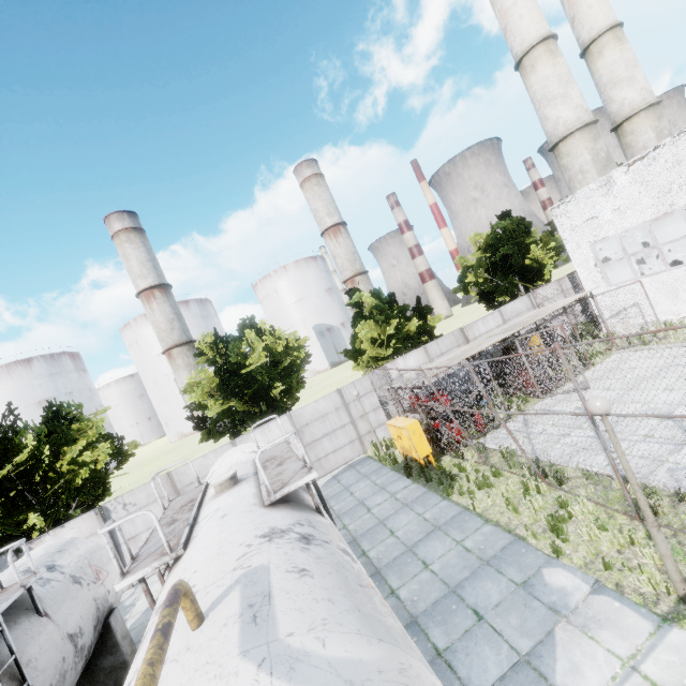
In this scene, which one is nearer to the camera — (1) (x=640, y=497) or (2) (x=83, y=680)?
(1) (x=640, y=497)

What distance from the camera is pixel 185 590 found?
3.02m

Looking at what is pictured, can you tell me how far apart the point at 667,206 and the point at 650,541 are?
15.2m

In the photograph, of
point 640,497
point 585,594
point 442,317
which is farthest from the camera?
point 442,317

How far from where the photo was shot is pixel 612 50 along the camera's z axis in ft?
80.2

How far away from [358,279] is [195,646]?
67319mm

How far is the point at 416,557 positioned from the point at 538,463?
4.44 metres

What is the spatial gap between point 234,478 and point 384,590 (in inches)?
184

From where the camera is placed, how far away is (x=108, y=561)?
33.2ft

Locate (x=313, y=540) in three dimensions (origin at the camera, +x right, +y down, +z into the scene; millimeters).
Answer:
(-386, 2590, 4492)

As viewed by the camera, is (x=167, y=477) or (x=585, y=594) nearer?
(x=585, y=594)

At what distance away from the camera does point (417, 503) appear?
11.4 meters

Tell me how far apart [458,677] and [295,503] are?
3.91m

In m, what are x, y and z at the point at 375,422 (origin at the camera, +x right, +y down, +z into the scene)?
(1.78, 4.34, 18.66)

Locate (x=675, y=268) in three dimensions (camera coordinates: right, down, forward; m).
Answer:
(15.02, -3.36, 15.48)

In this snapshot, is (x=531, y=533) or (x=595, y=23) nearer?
(x=531, y=533)

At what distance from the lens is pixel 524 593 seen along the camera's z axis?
6578 mm

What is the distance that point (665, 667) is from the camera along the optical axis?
469 centimetres

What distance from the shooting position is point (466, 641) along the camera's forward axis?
6195 millimetres

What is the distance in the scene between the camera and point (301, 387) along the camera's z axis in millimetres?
21125

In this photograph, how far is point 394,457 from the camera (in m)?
15.1

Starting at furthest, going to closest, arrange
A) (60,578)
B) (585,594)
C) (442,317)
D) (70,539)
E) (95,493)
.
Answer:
(442,317), (95,493), (70,539), (60,578), (585,594)

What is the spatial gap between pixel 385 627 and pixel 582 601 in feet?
17.0
